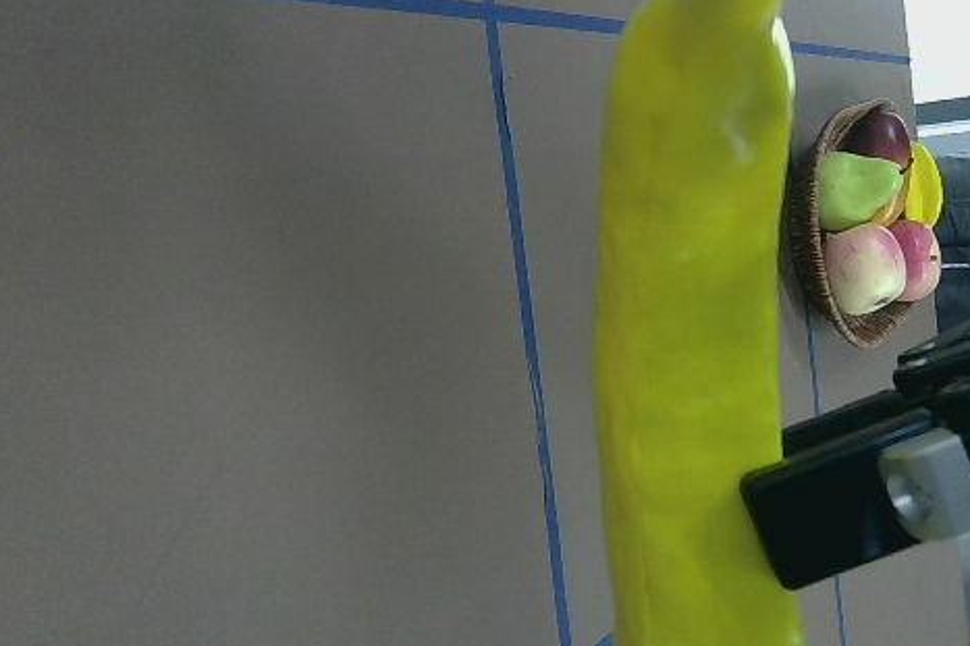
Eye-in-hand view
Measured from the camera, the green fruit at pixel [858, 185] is 34 in away.
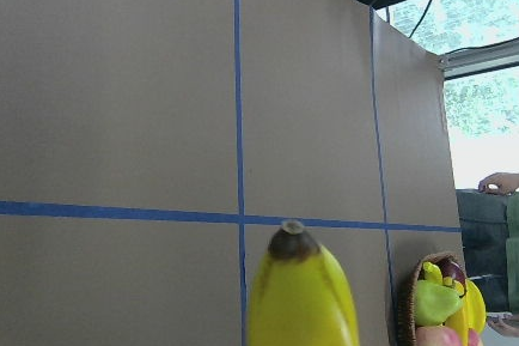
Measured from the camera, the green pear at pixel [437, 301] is 35 in away.
